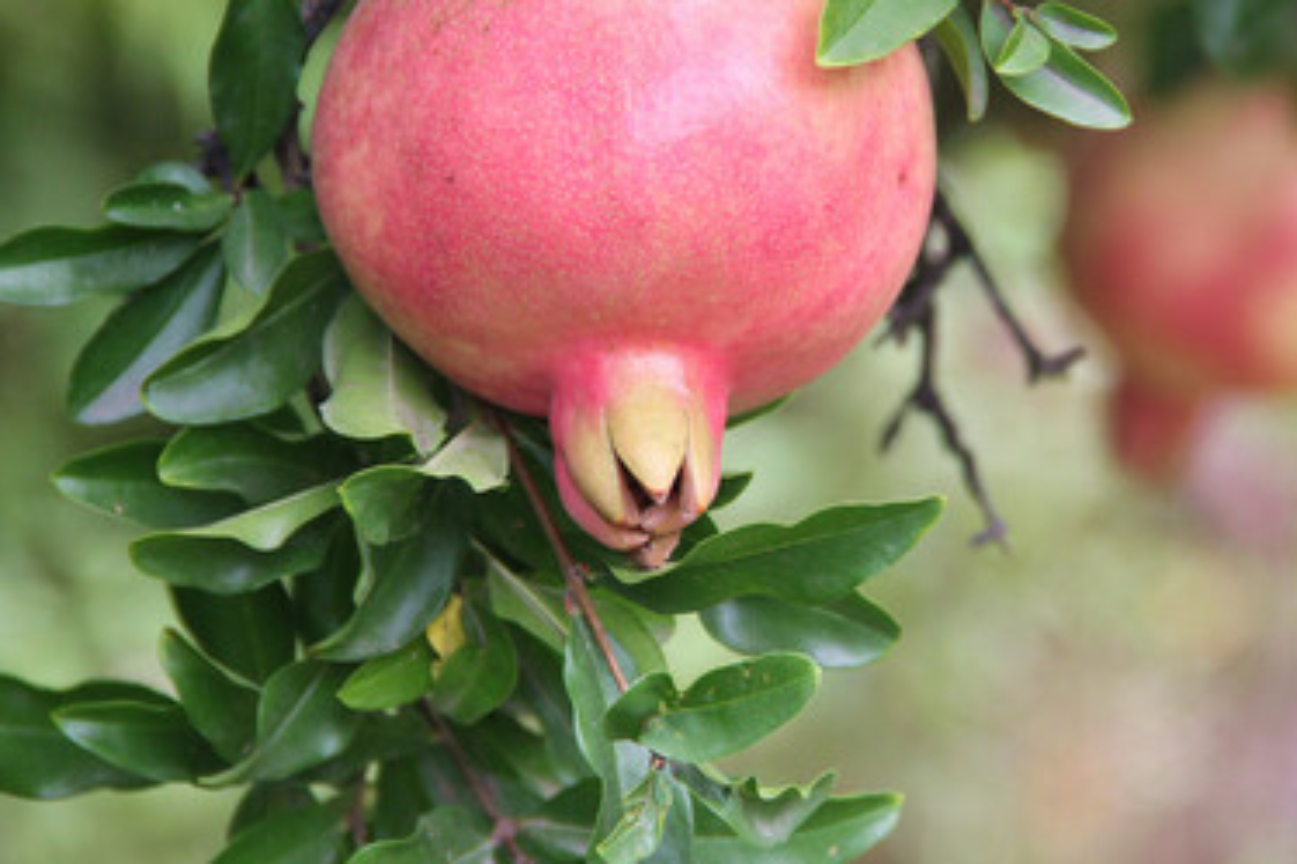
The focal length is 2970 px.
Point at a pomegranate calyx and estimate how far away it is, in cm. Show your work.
Position in the image: (639, 449)
Edge pixels: (632, 556), (646, 352)
Size in the image = √((646 - 632)² + (556 - 352)²) = 204 px
Real size ≈ 3.0 cm
Distance = focal length · real size / size in the image = 2970 · 3.0 / 204 = 43.7 cm
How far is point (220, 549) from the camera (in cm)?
44.4
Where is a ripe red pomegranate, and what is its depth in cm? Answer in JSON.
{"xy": [619, 171], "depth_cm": 41.4}
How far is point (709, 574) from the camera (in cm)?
45.1
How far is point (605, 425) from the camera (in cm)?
42.5
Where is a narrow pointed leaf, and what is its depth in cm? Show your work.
Position in the image: (792, 556)
Edge pixels: (629, 595), (941, 511)
Size in the image = √((941 - 629)² + (595 - 511)²) = 323 px
Real size ≈ 4.8 cm
Distance = focal length · real size / size in the image = 2970 · 4.8 / 323 = 44.1 cm
